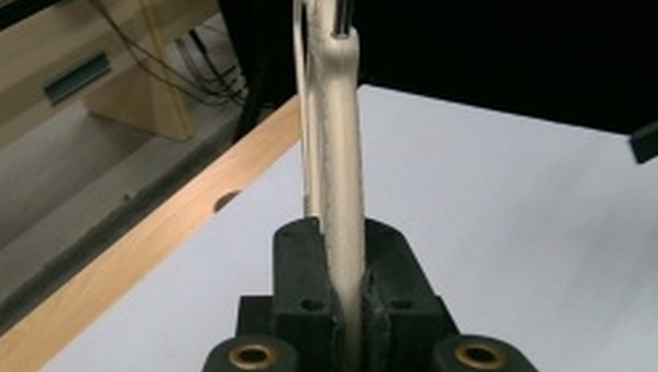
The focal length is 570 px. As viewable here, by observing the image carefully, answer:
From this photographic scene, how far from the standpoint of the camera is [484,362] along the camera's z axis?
0.233ft

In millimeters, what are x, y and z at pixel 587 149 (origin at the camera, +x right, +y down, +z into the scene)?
(256, -35, 601)

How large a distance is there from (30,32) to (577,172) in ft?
4.322

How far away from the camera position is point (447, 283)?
1.591 ft

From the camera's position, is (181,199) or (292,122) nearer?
(181,199)

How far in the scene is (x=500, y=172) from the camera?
1.936 feet

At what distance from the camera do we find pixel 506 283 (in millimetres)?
477

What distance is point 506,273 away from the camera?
0.486 meters

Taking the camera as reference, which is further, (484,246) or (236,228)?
(236,228)

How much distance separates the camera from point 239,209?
601mm

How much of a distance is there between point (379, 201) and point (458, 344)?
0.510 meters

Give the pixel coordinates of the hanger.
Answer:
(336,114)

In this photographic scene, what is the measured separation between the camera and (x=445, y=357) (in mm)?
70

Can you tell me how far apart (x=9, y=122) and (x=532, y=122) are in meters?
1.278

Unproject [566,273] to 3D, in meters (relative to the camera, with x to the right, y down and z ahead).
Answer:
(0.191, 0.071, 0.477)

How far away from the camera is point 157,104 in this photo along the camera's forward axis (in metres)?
1.842

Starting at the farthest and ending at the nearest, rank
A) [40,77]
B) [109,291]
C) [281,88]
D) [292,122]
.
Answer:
[281,88], [40,77], [292,122], [109,291]

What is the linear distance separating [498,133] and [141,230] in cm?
40.7
